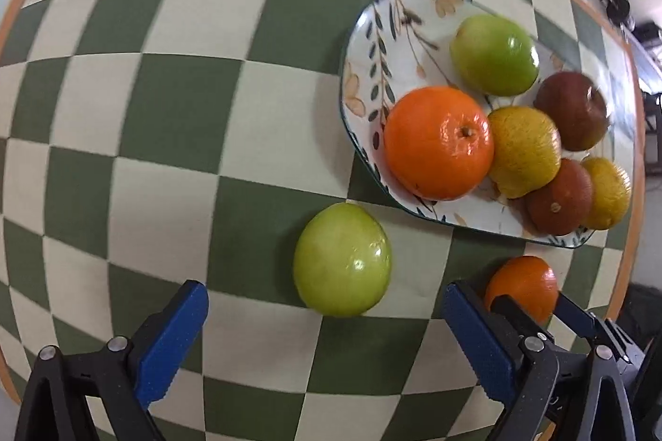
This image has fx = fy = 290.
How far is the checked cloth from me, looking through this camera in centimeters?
16.3
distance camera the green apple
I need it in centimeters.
13.4
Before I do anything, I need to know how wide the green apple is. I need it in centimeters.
5.0
